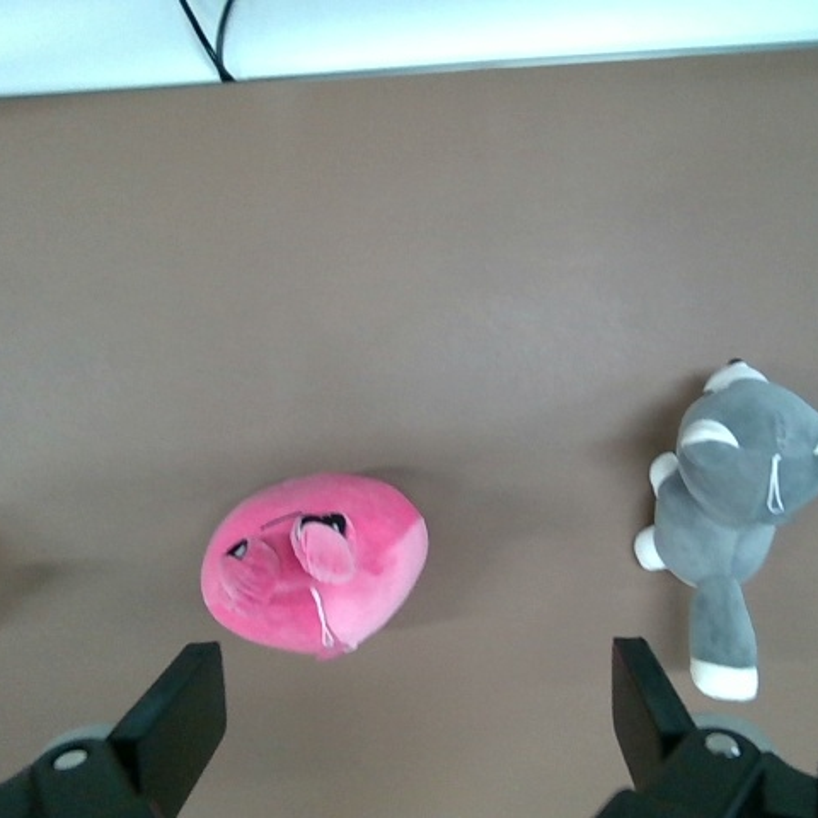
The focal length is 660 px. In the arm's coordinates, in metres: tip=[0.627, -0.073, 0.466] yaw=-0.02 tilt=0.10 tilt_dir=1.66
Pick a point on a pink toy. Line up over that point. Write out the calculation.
Pink toy: pixel (316, 558)
Spot straight below the gripper: (452, 464)
Offset right in the picture: about -0.090 m
Offset up in the picture: about -0.046 m
Picture right, in the arm's axes = (cos(yaw), sin(yaw)) = (cos(-0.02), sin(-0.02)) = (1.000, -0.020)
Picture up, in the arm's axes = (-sin(yaw), cos(yaw)) = (0.020, 1.000)
Move = offset right * picture right + offset up * picture up = -0.090 * (1.000, -0.020) + (-0.046) * (0.020, 1.000) = (-0.091, -0.044) m
Goal = tip + move = (0.627, -0.073) + (-0.091, -0.044) = (0.536, -0.117) m
Distance to move = sqrt((-0.091)^2 + (-0.044)^2) = 0.101 m
Lined up to begin with (within 0.02 m)? 0.101 >= 0.02, so no
